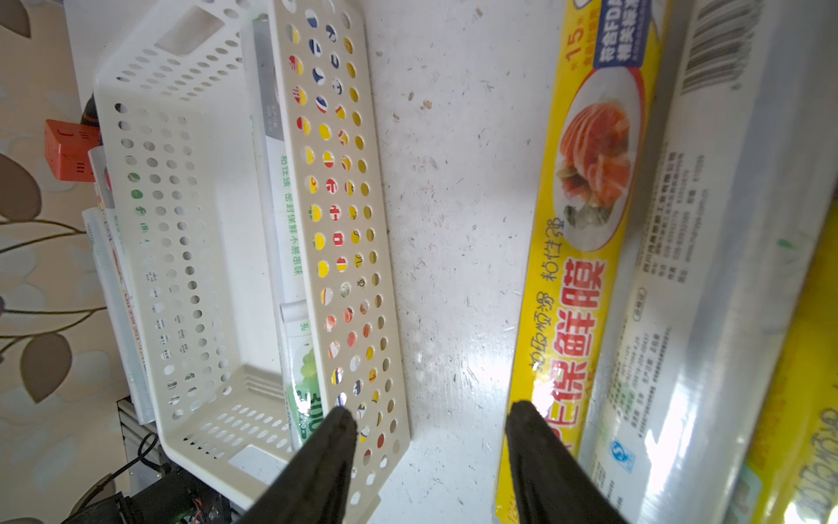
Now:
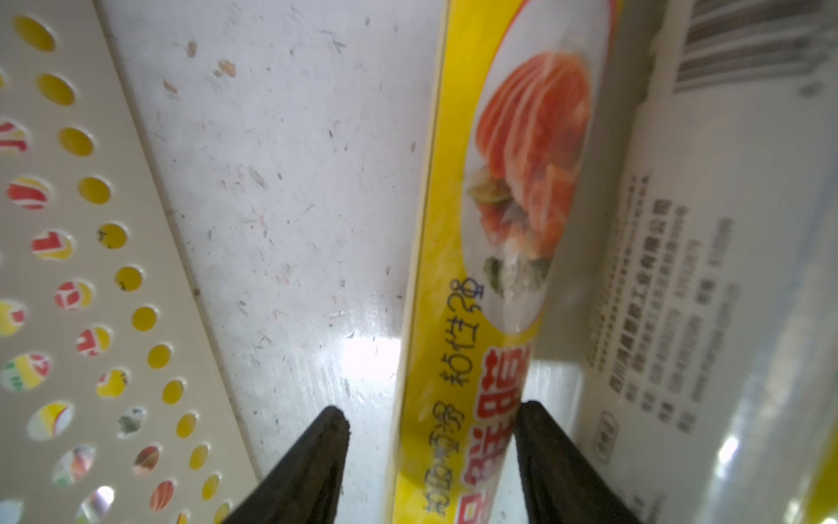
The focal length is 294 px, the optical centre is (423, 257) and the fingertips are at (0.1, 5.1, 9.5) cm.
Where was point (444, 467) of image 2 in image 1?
[542, 335]
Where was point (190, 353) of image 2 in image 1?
[383, 264]
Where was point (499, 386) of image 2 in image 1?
[576, 285]
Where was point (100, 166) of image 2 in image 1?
[365, 156]
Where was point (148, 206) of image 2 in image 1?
[375, 179]
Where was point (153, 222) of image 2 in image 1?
[376, 188]
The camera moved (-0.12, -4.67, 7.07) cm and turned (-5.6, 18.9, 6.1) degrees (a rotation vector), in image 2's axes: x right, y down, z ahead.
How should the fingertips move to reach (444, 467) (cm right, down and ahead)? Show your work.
Match in image 1: (542, 335)
Lens distortion: small
Without the rotation = (542, 335) rotated by (5.6, -18.9, -6.1) degrees = (443, 293)
Shift in y = 293 − 467 = -174 px
Pixels from centre = 293 − 257 = 36 px
Depth = (focal length × move down − pixels from centre × move ahead) / shift = (294 × (-4.67) − 36 × 7.07) / (-174) = (-1372.98 − 254.52) / (-174) = -1627.5 / (-174) = 9.4 cm
Right of the camera ≈ 0.7 cm
Down from the camera ≈ 6.3 cm
Offset = (right, down, depth) − fingertips = (0.7, 6.3, 9.4) − (0.1, 5.1, 9.5) = (0.6, 1.2, -0.1) cm
If I closed now, would that point be between the fingertips? yes
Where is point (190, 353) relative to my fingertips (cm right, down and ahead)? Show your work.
Match in image 1: (383, 264)
Lens distortion: small
Without the rotation = (383, 264) rotated by (5.6, -18.9, -6.1) degrees = (275, 244)
Shift in y = 244 − 353 = -109 px
Pixels from centre = 244 − 257 = -13 px
Depth = (focal length × move down − pixels from centre × move ahead) / shift = (294 × (-4.67) − (-13) × 7.07) / (-109) = (-1372.98 − (-91.91)) / (-109) = -1281.07 / (-109) = 11.8 cm
Right of the camera ≈ -9.4 cm
Down from the camera ≈ 3.6 cm
Offset = (right, down, depth) − fingertips = (-9.4, 3.6, 11.8) − (0.1, 5.1, 9.5) = (-9.5, -1.5, 2.3) cm
If I closed now, would that point be between the fingertips? no
